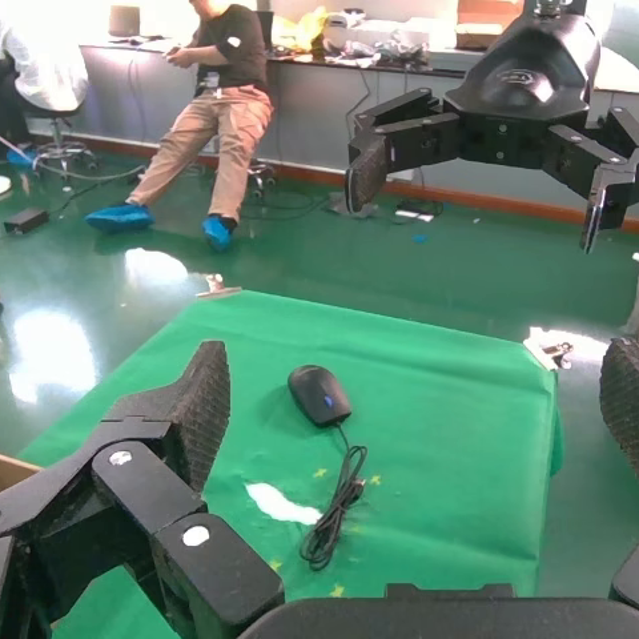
Could you tell me the width of the mouse located at <314, 385>?
=> The estimated width of the mouse located at <314, 385> is 5.7 cm.
Estimate depth: the mouse located at <314, 385>.
=> The distance between the lens and the mouse located at <314, 385> is 73.7 cm.
